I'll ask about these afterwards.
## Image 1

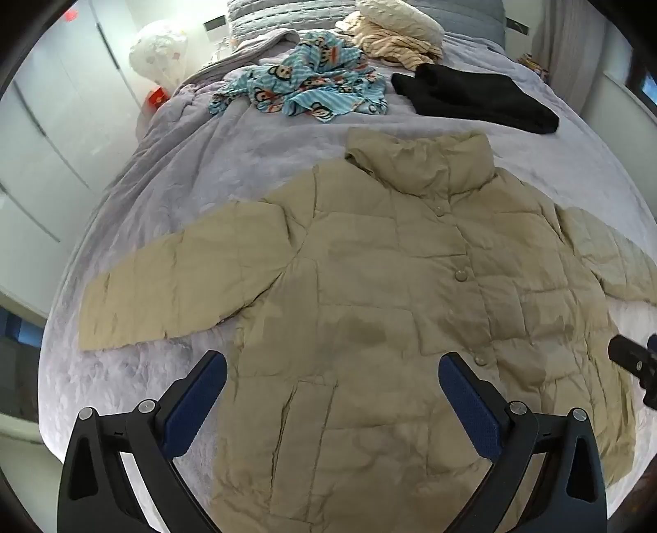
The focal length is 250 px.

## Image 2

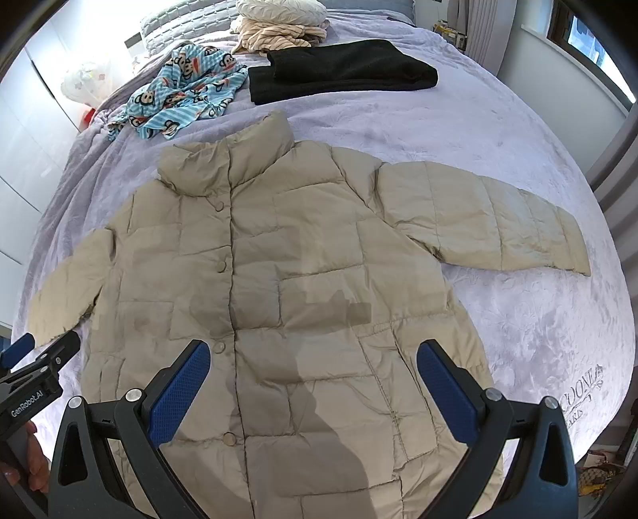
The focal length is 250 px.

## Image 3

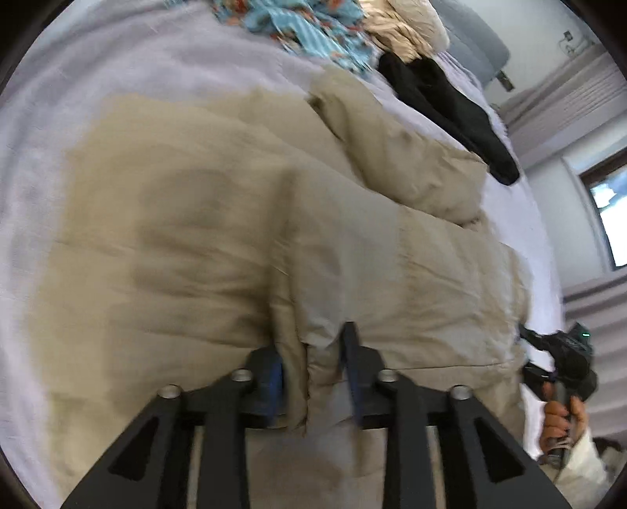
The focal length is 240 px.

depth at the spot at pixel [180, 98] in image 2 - 478 mm.
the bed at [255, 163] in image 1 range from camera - 430 mm.
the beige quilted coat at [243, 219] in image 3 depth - 108 mm.
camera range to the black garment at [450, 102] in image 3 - 349 mm.
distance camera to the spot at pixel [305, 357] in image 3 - 97 mm.
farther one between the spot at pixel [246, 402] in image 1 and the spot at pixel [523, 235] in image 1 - The spot at pixel [523, 235] in image 1.
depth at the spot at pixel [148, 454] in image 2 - 40 mm.
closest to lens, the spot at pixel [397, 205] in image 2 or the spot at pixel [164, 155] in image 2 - The spot at pixel [397, 205] in image 2.
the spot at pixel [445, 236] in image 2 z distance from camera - 263 mm.
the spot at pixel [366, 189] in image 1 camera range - 323 mm.
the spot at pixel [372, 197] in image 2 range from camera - 301 mm.
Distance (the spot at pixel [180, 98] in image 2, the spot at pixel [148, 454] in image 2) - 760 mm.
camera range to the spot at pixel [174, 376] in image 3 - 87 mm.
